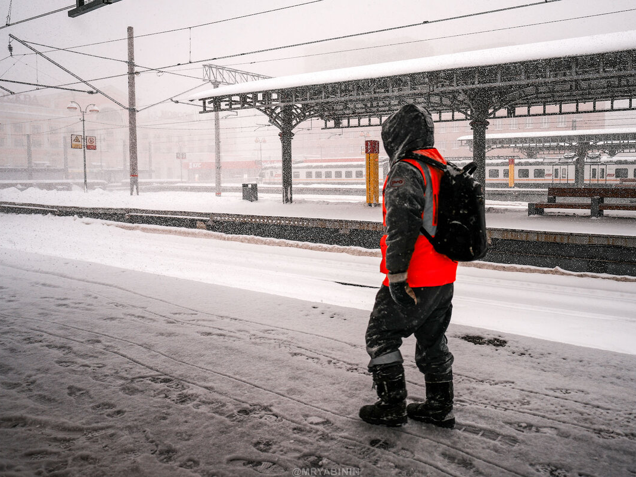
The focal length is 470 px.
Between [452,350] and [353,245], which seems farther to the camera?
[353,245]

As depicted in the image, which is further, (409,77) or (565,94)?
(565,94)

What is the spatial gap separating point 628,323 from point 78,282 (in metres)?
7.10

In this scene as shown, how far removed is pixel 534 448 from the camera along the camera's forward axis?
2521 millimetres

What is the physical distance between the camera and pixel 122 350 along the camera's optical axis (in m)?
4.06

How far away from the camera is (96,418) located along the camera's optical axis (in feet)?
9.40

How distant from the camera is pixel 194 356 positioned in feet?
12.8

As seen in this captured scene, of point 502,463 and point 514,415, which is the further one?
point 514,415

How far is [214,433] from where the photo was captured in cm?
269

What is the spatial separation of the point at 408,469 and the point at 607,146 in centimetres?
3542

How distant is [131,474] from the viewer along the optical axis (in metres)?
2.32

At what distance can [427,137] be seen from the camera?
2.73 metres

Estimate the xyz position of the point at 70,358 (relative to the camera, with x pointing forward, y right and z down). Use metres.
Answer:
(3.86, -2.02, 0.98)

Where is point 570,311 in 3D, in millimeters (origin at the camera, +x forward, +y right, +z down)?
(5736, 3116, 902)

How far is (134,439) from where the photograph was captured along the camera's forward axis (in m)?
2.65

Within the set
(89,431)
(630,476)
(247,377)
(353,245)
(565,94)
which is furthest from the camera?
(565,94)

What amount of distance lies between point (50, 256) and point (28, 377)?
21.5 feet

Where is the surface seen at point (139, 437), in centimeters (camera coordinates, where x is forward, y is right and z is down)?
(266, -101, 113)

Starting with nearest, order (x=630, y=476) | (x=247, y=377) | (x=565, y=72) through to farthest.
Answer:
(x=630, y=476) < (x=247, y=377) < (x=565, y=72)

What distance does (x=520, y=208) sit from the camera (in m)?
19.7

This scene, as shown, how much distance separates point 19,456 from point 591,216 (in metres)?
15.6

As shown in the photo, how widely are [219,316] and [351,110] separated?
18.4 m

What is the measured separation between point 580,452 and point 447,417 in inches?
27.5
